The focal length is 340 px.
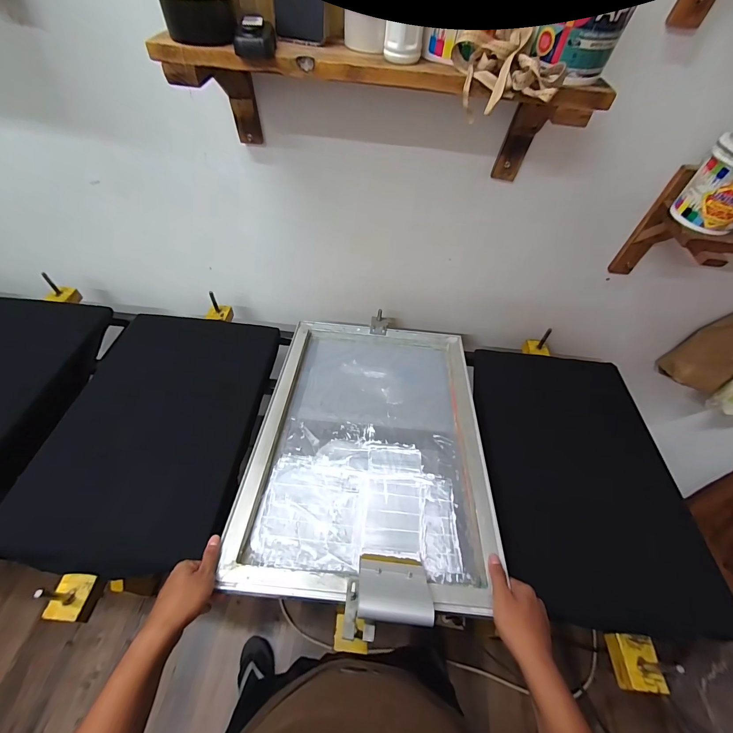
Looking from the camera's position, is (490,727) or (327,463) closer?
(327,463)

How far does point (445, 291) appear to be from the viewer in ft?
3.712

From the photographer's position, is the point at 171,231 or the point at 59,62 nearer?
the point at 59,62

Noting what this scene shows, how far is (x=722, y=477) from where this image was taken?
3.544 ft

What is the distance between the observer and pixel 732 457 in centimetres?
105.4

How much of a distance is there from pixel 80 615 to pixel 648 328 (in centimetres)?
148.6

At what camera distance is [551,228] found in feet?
2.977

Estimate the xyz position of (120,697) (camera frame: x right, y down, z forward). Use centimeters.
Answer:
(-26.4, 35.5, 36.8)

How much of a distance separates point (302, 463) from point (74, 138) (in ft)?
3.501

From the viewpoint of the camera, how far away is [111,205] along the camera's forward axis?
107.4 cm

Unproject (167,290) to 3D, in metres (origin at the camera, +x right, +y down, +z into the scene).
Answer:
(-0.708, -0.269, 1.218)

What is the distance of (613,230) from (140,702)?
118.6cm

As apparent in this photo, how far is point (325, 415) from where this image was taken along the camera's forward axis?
77.7 cm

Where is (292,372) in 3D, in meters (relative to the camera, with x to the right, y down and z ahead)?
(-0.180, 0.016, 0.830)

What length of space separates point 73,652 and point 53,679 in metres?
0.070

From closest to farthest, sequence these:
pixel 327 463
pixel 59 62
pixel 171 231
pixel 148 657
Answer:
1. pixel 148 657
2. pixel 327 463
3. pixel 59 62
4. pixel 171 231

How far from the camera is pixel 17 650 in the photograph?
44.67 inches

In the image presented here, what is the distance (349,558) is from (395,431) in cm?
27.4

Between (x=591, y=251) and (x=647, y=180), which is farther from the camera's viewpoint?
(x=591, y=251)

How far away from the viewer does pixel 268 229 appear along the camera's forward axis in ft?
3.593

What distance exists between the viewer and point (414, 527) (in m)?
0.612

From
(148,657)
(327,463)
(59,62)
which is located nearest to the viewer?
(148,657)

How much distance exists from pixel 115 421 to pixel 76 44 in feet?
2.774
